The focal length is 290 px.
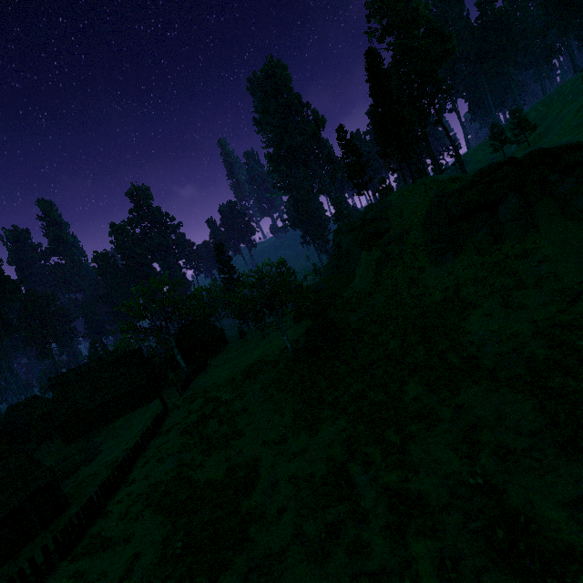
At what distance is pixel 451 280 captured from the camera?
2325cm

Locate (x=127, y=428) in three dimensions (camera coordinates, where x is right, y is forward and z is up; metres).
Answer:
(-21.40, 38.16, -17.95)

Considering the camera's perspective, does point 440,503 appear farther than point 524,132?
No

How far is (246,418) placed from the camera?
23828 mm

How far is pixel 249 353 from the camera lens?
48969 millimetres

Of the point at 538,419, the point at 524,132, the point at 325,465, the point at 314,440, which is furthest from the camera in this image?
the point at 524,132

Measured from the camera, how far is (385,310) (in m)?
27.3

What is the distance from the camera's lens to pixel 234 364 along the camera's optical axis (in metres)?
41.9

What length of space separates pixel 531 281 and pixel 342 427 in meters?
15.1

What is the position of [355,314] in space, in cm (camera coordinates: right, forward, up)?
(671, 3045, -243)

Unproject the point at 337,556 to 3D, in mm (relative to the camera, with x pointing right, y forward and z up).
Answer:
(1647, 10438, -9475)

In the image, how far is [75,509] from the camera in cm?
2470

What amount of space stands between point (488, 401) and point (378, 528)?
7505 mm

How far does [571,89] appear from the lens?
59.8m

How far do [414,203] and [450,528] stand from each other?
2968 centimetres

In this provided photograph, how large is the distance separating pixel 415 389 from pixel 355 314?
14567mm

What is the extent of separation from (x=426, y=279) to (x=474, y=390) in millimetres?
13312

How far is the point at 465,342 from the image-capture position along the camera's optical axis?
1720cm

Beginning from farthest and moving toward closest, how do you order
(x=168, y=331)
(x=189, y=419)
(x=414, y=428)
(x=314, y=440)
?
(x=168, y=331)
(x=189, y=419)
(x=314, y=440)
(x=414, y=428)

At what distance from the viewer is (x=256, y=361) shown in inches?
1517

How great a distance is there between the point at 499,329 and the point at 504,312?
1.72 m

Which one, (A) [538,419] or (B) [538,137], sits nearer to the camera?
(A) [538,419]

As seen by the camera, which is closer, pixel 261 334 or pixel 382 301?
pixel 382 301
